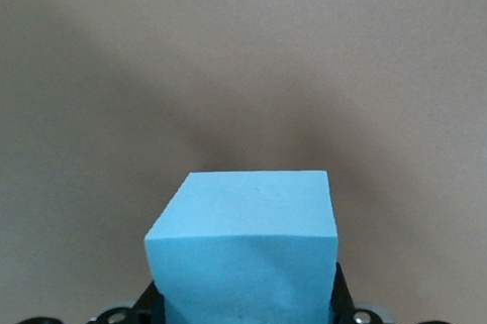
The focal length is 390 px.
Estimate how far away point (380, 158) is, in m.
0.222
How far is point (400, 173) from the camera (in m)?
0.224
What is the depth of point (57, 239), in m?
0.243
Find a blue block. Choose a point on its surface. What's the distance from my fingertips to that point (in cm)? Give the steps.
Where the fingertips would meet: at (252, 280), depth ~ 16.4 cm
Blue block: at (240, 246), depth ~ 12.1 cm
Forward = object depth - fingertip depth = 12.1 - 16.4 = -4.3 cm
Right of the fingertips ~ -0.1 cm
Down from the fingertips ~ -2.7 cm
Total distance = sqrt(forward**2 + right**2 + down**2) = sqrt((-4.3)**2 + (-0.1)**2 + (-2.7)**2) = 5.1 cm
